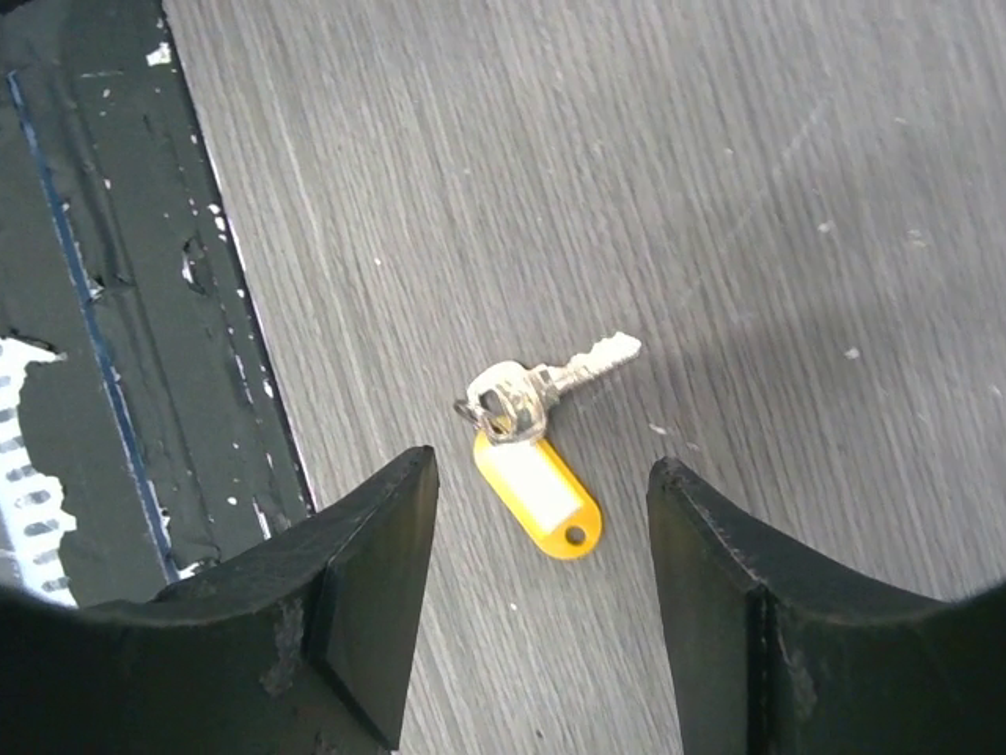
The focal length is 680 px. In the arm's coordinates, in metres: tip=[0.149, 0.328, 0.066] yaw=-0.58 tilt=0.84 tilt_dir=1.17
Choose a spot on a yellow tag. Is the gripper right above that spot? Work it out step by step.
Yellow tag: at (536, 491)
Going straight down, the gripper lands at: (578, 437)
Error right in the image ≈ -0.012 m
Error up in the image ≈ -0.016 m
Image right, in the arm's axes = (cos(yaw), sin(yaw)) = (cos(-0.58), sin(-0.58)) = (0.836, -0.548)
Image up, in the arm's axes = (-sin(yaw), cos(yaw)) = (0.548, 0.836)
Move = error right × image right + error up × image up = -0.012 × (0.836, -0.548) + (-0.016) × (0.548, 0.836) = (-0.019, -0.007) m
Goal = tip + move = (0.149, 0.328) + (-0.019, -0.007) = (0.130, 0.321) m
Length of the move = √((-0.019)² + (-0.007)²) = 0.02025 m
Lined up (within 0.02 m)? 0.02025 ≥ 0.02, so no
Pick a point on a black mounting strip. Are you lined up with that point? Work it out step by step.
Black mounting strip: at (117, 315)
Going straight down, the gripper lands at: (578, 437)
Error right in the image ≈ -0.161 m
Error up in the image ≈ 0.038 m
Image right, in the arm's axes = (cos(yaw), sin(yaw)) = (cos(-0.58), sin(-0.58)) = (0.836, -0.548)
Image up, in the arm's axes = (-sin(yaw), cos(yaw)) = (0.548, 0.836)
Move = error right × image right + error up × image up = -0.161 × (0.836, -0.548) + 0.038 × (0.548, 0.836) = (-0.114, 0.120) m
Goal = tip + move = (0.149, 0.328) + (-0.114, 0.120) = (0.035, 0.448) m
Length of the move = √((-0.114)² + 0.120²) = 0.166 m
Lined up (within 0.02 m)? 0.166 ≥ 0.02, so no
